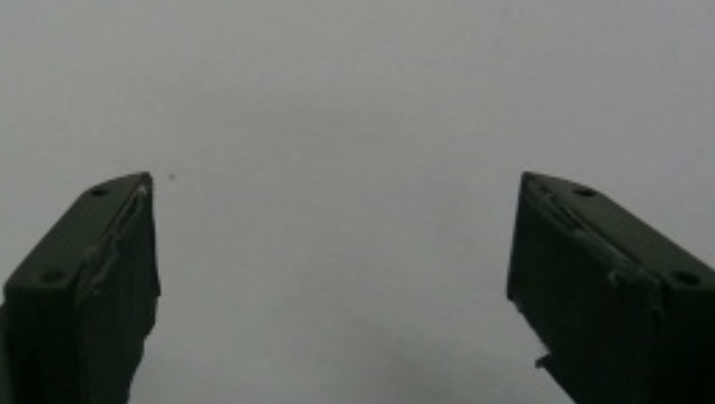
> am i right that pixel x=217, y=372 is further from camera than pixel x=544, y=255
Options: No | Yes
Yes
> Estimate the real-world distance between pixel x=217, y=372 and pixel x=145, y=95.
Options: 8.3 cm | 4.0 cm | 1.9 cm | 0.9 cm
8.3 cm
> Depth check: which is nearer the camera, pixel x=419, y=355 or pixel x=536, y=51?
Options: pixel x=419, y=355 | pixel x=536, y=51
pixel x=419, y=355
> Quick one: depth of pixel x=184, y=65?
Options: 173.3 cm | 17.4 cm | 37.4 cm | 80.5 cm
17.4 cm
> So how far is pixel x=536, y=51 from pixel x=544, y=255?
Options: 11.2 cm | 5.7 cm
11.2 cm
